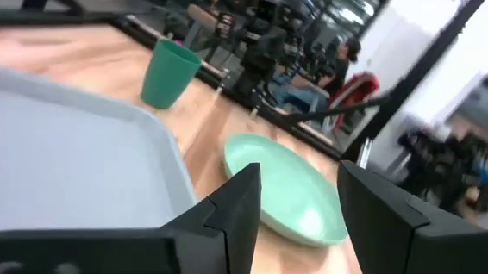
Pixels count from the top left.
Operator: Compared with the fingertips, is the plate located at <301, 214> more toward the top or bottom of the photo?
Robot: bottom
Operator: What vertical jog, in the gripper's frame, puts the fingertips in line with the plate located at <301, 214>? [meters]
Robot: 0.232 meters down
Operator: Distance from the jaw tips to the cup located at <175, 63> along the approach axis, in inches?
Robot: 13.6 inches
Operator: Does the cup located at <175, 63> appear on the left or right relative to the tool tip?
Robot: left
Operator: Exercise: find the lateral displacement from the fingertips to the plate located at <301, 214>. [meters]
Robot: 0.035 meters right
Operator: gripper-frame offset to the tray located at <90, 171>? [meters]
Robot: 0.200 meters left, 0.088 meters down and 0.158 meters forward
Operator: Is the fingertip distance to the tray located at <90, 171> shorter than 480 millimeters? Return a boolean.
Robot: true
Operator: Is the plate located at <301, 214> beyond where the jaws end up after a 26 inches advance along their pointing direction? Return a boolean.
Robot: false
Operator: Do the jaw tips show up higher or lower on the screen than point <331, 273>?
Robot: higher
